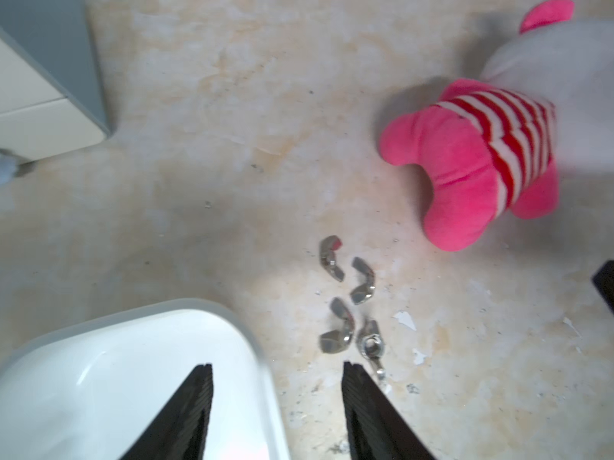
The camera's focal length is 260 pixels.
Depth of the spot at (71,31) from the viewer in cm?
From the viewpoint of this photo, the spot at (71,31) is 19.4 cm away.
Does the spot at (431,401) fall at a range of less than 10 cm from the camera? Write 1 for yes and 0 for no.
0
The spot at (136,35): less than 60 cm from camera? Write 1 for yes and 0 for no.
1
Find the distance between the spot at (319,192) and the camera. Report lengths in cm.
The distance between the lens and the spot at (319,192) is 22.9 cm.
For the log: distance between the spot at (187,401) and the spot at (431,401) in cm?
The estimated distance from the spot at (431,401) to the spot at (187,401) is 21.0 cm.
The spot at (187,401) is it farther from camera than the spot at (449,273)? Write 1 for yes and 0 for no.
0
